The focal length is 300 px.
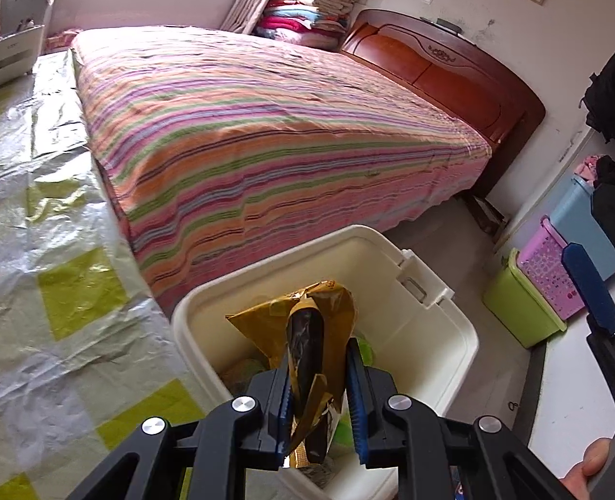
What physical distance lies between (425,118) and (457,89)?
936mm

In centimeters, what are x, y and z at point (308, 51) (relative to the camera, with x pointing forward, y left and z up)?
(150.5, 1.1, 120.8)

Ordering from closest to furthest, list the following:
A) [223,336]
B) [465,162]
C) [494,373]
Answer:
[223,336], [494,373], [465,162]

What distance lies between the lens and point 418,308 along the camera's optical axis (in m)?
0.279

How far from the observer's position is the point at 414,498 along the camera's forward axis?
4.1 centimetres

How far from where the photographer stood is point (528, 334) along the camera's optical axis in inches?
39.47

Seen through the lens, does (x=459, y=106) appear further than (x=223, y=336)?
Yes

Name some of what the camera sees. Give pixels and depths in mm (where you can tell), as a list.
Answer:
- open white bin (447,326): 257 mm
- yellow-green checked plastic cover (22,244)
- striped sheet (273,128): 394 mm
- white container (3,66)
- crumpled gold wrapper (319,303): 108 mm

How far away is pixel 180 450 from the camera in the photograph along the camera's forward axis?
0.203ft

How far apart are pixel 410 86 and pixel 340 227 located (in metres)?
1.753

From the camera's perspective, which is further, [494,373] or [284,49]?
[284,49]

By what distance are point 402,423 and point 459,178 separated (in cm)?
153.8

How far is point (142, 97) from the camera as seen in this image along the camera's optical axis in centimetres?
35.9

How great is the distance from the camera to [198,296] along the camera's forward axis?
6.69 inches

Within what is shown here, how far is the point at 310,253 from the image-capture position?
24.4 cm

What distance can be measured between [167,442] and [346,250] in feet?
0.785

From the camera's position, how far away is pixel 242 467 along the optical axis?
5.9 centimetres

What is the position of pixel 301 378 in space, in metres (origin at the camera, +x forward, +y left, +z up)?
(0.089, 0.002, -0.041)
